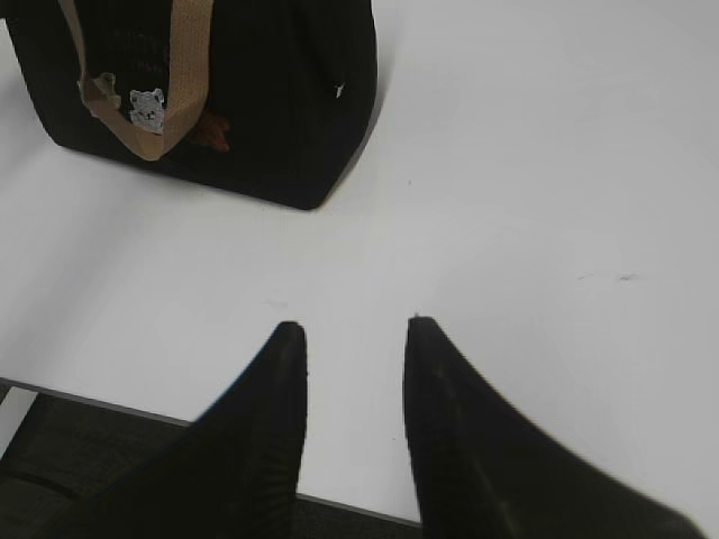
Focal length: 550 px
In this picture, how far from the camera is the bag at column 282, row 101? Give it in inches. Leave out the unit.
13.9
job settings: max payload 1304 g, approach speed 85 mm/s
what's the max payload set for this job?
the max payload is set to 1304 g.
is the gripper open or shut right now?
open
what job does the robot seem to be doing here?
probably reaching for the black bag
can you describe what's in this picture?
a black bag with tan straps and little bear designs sits at the top left of a white tabletop. two dark gripper fingers reach in from the bottom, and the rest of the table is mostly bare apart from a few small marks. a dark surface shows past the table's edge at the lower left.
